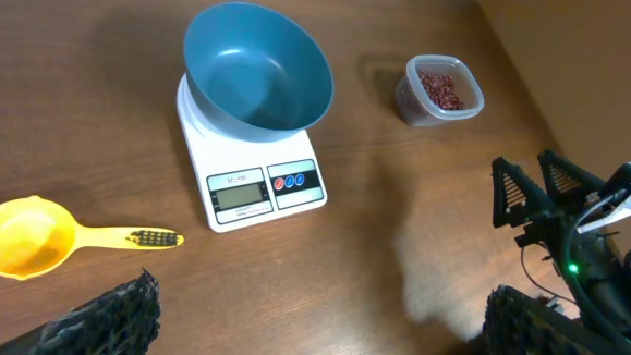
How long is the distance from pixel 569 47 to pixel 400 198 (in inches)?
26.01

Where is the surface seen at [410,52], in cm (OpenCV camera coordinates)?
(19.4, -25.4, 71.2)

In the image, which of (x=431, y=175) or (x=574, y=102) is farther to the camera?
(x=574, y=102)

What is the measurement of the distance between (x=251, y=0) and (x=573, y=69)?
0.772m

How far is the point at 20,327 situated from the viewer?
0.965 ft

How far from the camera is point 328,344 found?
1.321 feet

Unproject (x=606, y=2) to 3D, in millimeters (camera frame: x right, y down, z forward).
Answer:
(650, -391, 757)

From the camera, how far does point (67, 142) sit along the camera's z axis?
14.25 inches

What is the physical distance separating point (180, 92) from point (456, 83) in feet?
1.612

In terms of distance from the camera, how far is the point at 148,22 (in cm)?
46.0

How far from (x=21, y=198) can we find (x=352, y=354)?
1.218 feet

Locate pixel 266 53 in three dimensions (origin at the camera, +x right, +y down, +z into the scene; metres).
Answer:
(-0.062, -0.158, 0.455)

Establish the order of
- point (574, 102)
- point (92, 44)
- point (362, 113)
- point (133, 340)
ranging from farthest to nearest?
point (574, 102)
point (362, 113)
point (92, 44)
point (133, 340)

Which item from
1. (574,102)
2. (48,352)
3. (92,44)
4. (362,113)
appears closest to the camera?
(48,352)

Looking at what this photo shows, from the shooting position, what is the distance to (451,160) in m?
0.638

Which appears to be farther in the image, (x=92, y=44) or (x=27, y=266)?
(x=92, y=44)

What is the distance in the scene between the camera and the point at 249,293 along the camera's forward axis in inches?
15.16

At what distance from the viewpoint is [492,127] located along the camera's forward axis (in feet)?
2.450

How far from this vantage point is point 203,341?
348 millimetres

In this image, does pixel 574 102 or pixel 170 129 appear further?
pixel 574 102

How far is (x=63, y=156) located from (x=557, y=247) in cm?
51.6

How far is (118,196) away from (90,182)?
0.028 metres

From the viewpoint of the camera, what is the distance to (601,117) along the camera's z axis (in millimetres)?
788
